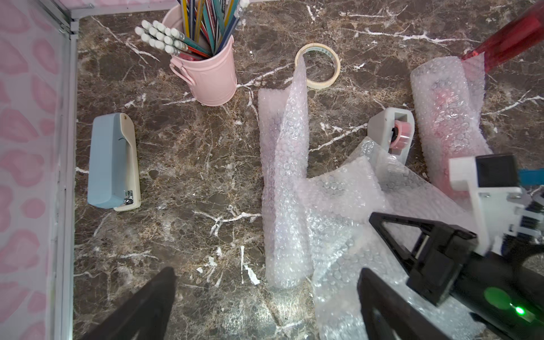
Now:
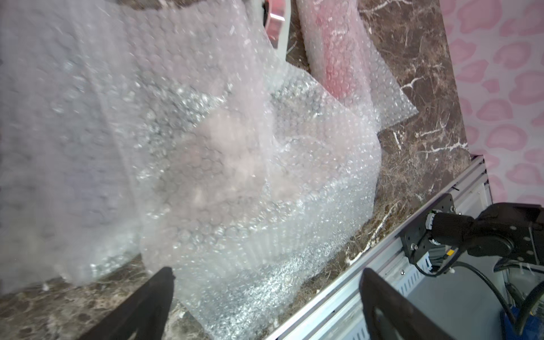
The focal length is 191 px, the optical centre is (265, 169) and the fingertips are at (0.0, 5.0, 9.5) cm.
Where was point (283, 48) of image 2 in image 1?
[404, 155]
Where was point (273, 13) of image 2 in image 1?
[402, 135]
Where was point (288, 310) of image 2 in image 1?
out of view
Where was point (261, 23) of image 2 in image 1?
[389, 141]
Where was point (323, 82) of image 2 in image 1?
[438, 178]
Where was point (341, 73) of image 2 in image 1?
[456, 174]
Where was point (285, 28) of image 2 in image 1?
[408, 142]
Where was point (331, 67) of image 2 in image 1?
[448, 170]
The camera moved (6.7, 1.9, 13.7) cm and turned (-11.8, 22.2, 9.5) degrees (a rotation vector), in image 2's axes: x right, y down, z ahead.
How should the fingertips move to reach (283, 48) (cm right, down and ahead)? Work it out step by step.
Match in image 1: (404, 155)
Lens distortion: small, but non-square pixels can throw off triangulation
Depth: about 24.5 cm
Right of the camera: about 2.3 cm
Down from the camera: about -14.6 cm
From the fingertips = (right, down, depth) - fingertips = (2.3, -14.6, 24.5) - (0.0, 5.0, 9.5) = (2.3, -19.6, 15.0) cm
Is that point where the fingertips would close? no
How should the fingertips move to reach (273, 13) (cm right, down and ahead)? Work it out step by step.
Match in image 1: (402, 135)
Lens distortion: small, but non-square pixels can throw off triangulation
Depth: about 21.4 cm
Right of the camera: about 0.9 cm
Down from the camera: about -16.5 cm
From the fingertips = (right, down, depth) - fingertips = (0.9, -16.5, 21.4) - (0.0, 5.0, 9.5) = (0.9, -21.5, 11.9) cm
Is that point where the fingertips would close? no
